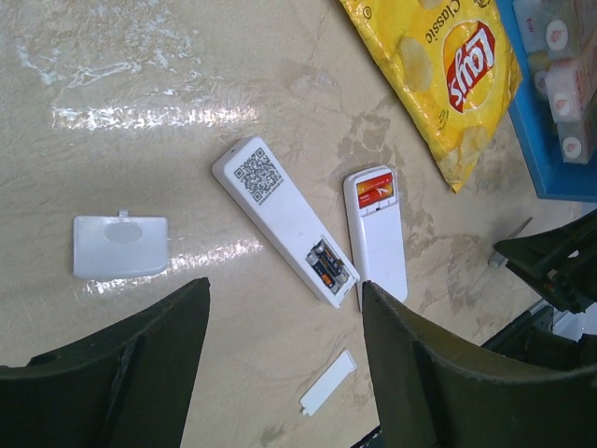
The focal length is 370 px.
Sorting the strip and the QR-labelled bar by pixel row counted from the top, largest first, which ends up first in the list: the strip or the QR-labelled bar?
The strip.

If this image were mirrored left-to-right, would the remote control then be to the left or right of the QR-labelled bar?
Left.

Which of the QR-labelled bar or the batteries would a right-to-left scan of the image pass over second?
The QR-labelled bar.

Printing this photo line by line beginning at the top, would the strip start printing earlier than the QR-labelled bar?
No.

